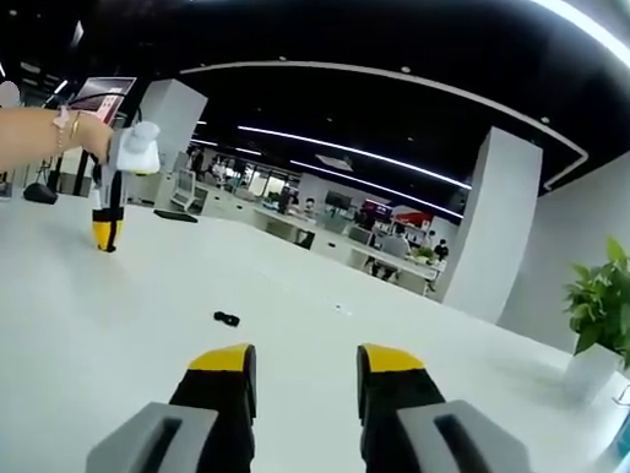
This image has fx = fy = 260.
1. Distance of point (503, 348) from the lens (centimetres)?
Depth: 52 centimeters.
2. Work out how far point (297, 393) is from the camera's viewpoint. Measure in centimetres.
Around 20 centimeters.
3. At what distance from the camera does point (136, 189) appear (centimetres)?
Around 358 centimeters.
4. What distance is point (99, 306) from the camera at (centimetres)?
The depth is 18 centimeters.
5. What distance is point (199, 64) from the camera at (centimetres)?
Maybe 312 centimeters.
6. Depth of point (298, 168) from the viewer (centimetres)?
Its depth is about 424 centimeters.
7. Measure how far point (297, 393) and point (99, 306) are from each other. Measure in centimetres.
approx 21 centimeters
